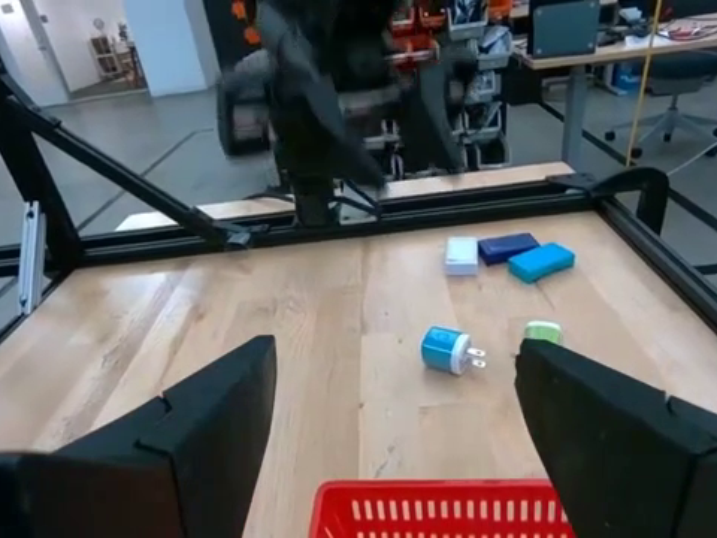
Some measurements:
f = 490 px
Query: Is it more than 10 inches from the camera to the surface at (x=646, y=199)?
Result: yep
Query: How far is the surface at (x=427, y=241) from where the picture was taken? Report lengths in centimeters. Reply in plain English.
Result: The surface at (x=427, y=241) lies at roughly 61 centimeters from the camera.
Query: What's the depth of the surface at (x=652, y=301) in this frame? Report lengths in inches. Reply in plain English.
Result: The estimated depth of the surface at (x=652, y=301) from the camera is 18 inches.
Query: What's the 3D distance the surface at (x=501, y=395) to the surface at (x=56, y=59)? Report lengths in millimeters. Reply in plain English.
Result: The actual distance between the surface at (x=501, y=395) and the surface at (x=56, y=59) is close to 5776 millimeters.
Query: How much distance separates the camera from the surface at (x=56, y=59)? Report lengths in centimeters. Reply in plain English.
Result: The distance from the camera to the surface at (x=56, y=59) is 472 centimeters.
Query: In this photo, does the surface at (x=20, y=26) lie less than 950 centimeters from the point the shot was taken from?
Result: yep
